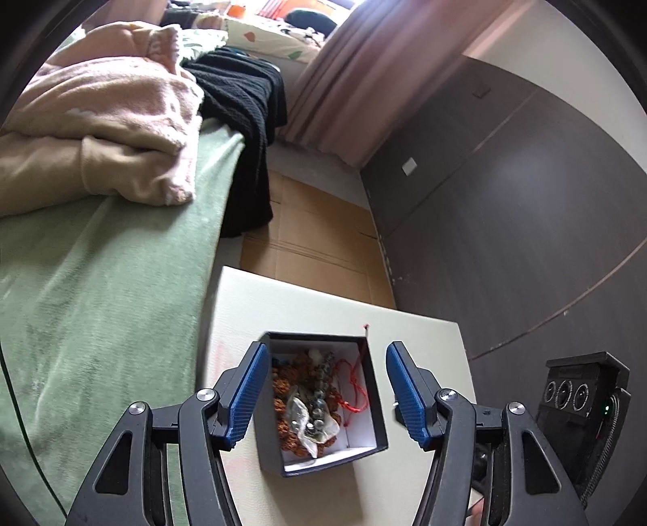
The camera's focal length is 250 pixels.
Guess how far the surface at (423, 429) is from the lens.
A. 38 mm
B. 68 mm
C. 21 mm
D. 12 mm
=> B
Guess how far the surface at (338, 488) is from the lens.
A. 99 mm
B. 187 mm
=> B
Guess how far the surface at (306, 440) is from the lens.
A. 251 mm
B. 127 mm
C. 179 mm
=> C
Guess how far the surface at (510, 343) is from the lens.
A. 839 mm
B. 586 mm
C. 1202 mm
=> B
Guess how far the surface at (185, 182) is from the lens.
A. 575 mm
B. 845 mm
C. 391 mm
D. 266 mm
=> D
Guess how far the surface at (494, 237) is from the lens.
A. 711 mm
B. 2521 mm
C. 4746 mm
D. 1339 mm
=> A
